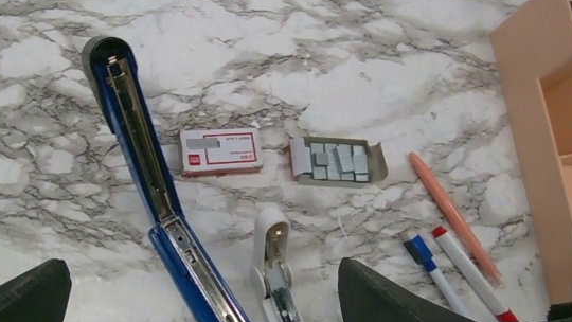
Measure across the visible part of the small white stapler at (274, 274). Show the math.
Physical size ~ 3.2 cm
Edges: (250, 278), (290, 273)
Apparent size = sqrt((290 - 250)**2 + (278 - 273)**2) = 40 px
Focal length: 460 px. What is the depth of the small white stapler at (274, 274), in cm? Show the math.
Distance = focal length * physical size / apparent size = 460 * 3.2 / 40 = 36.8 cm
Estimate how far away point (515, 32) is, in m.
0.46
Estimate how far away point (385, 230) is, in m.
0.41
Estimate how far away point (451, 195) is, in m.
0.43
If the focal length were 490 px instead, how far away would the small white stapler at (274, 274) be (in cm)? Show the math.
Distance = focal length * physical size / apparent size = 490 * 3.2 / 40 = 39.2 cm
